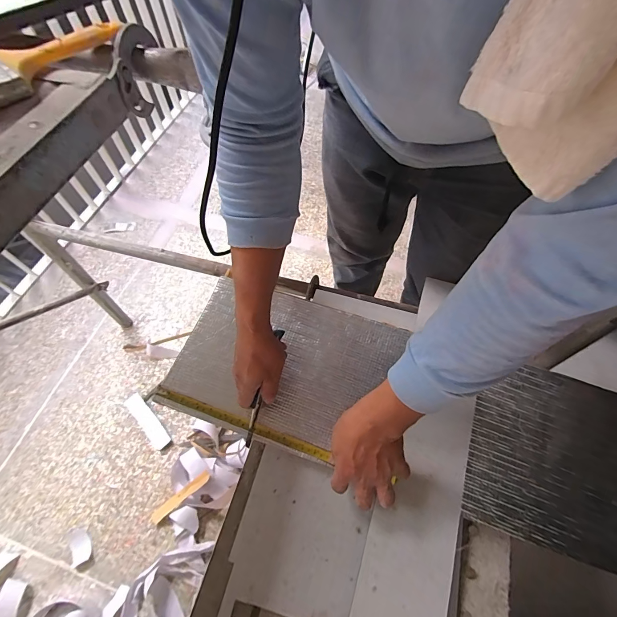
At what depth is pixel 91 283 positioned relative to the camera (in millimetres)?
954

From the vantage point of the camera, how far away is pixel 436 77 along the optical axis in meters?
0.226

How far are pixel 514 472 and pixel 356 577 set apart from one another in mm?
270

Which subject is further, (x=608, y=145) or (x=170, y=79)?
(x=170, y=79)

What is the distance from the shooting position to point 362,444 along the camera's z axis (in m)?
0.395

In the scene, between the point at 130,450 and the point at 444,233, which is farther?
the point at 130,450

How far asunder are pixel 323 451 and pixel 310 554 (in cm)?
13.4

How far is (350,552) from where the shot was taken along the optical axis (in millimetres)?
456

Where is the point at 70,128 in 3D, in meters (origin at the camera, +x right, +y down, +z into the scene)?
(-0.234, -0.177, 0.320)

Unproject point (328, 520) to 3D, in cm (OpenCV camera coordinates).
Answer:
(2.9, 30.7, 47.3)

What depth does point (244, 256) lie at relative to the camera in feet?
1.338

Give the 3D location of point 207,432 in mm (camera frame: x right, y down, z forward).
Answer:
(-301, 370, 968)

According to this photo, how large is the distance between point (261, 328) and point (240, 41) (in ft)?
0.946

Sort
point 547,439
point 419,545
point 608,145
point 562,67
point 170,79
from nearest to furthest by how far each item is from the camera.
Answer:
point 562,67 → point 608,145 → point 170,79 → point 419,545 → point 547,439

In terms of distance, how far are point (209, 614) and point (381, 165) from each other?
0.656 m

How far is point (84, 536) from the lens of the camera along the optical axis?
34.61 inches

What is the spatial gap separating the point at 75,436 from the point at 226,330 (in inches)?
30.97

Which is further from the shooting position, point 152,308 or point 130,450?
point 152,308

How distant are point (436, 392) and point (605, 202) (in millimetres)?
203

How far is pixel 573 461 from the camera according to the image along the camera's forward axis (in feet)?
1.591

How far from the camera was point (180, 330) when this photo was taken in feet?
3.828

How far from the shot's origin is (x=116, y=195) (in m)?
1.493

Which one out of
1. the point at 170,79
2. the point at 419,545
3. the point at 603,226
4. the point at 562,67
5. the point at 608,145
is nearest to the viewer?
the point at 562,67
